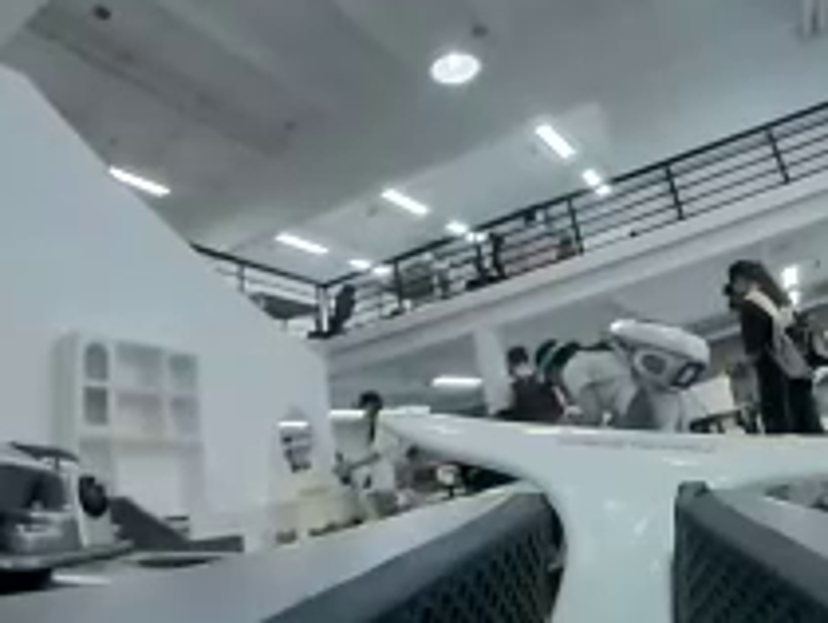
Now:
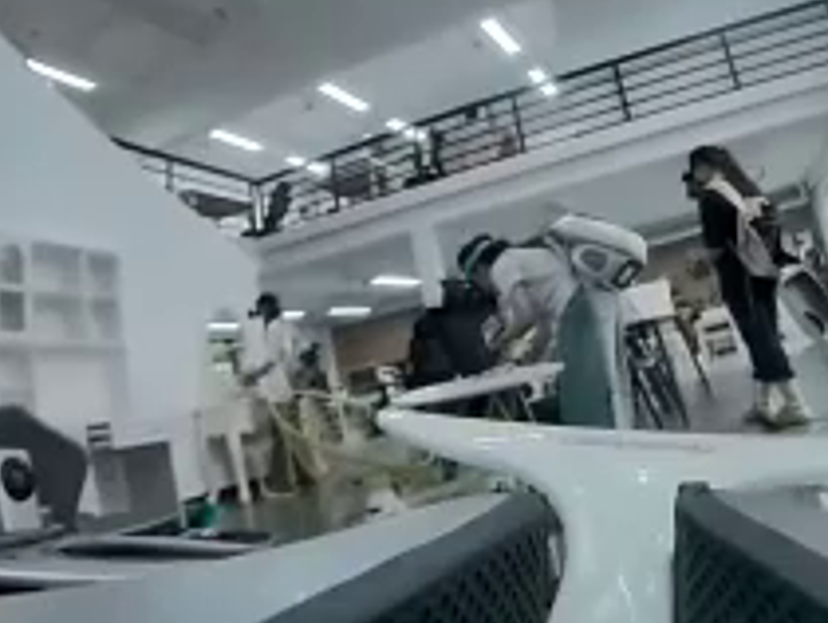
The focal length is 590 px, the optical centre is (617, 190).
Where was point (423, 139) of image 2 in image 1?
[484, 242]
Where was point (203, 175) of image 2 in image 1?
[272, 278]
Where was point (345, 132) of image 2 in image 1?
[408, 236]
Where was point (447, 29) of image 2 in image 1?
[504, 135]
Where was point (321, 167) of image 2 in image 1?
[385, 270]
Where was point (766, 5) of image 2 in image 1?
[809, 100]
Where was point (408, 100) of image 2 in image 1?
[468, 205]
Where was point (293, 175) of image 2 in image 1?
[358, 278]
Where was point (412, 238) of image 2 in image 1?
[474, 339]
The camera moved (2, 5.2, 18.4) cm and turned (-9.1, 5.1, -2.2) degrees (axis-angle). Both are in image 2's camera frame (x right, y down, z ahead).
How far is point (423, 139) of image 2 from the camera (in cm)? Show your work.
Match in image 1: (484, 242)
Lens distortion: small
With the camera's turn undone = (484, 242) rotated by (9.1, -5.1, 2.2) degrees = (427, 142)
Disparity in x = 427 - 423 = 4 px, too small to triangulate
Depth by eye ≈ 694.3 cm
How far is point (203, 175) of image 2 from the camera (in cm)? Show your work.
Match in image 1: (272, 278)
Lens distortion: too large to triangulate
Depth by eye ≈ 633.2 cm
